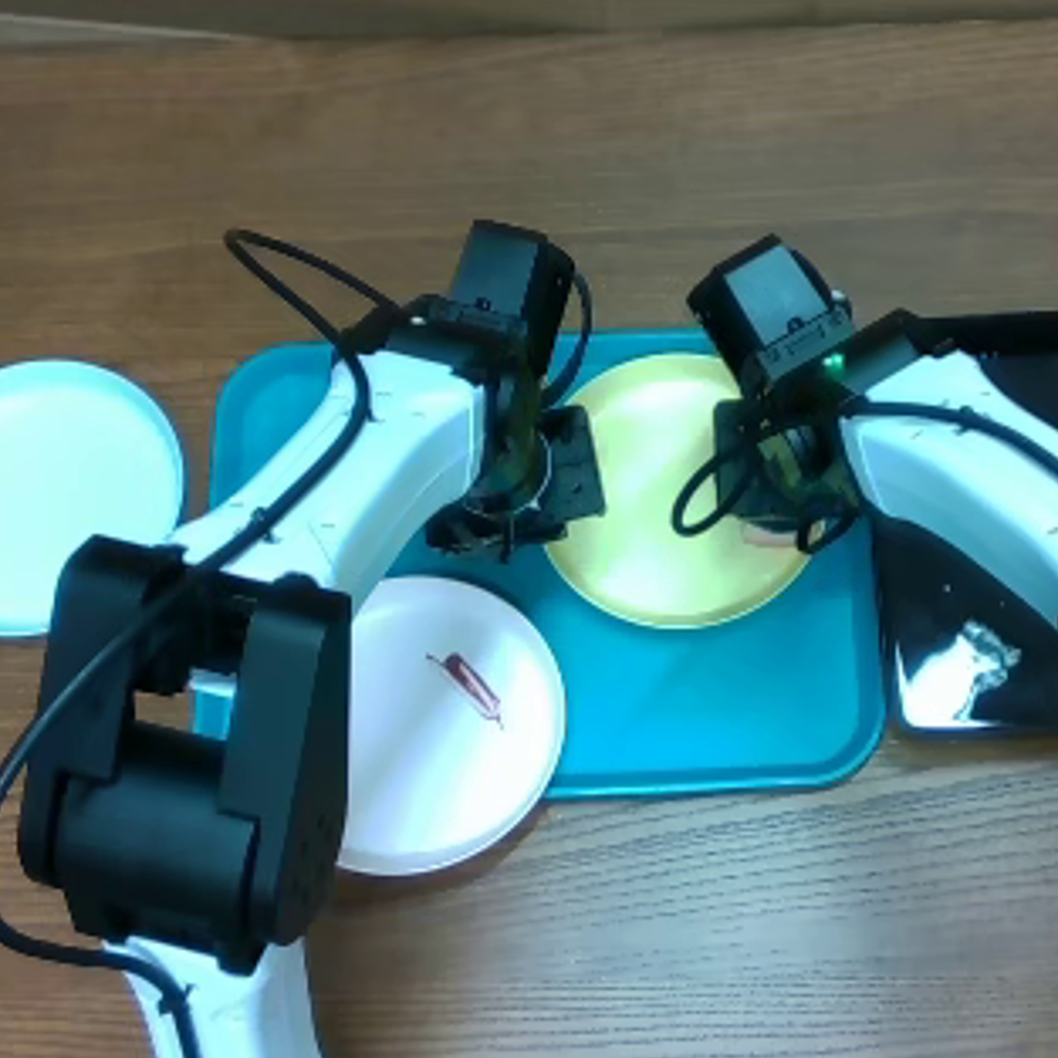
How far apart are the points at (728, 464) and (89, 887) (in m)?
0.448
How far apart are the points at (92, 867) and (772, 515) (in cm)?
45.2
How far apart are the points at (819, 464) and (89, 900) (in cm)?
35.6
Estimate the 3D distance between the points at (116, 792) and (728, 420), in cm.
44.7
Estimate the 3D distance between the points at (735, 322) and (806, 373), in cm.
8.5
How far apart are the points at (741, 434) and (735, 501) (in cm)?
3.8
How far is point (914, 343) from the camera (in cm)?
68.3
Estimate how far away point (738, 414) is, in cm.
86.7
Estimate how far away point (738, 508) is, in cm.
86.2
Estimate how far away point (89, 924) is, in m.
0.530
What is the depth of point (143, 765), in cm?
51.1
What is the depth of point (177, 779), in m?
0.508
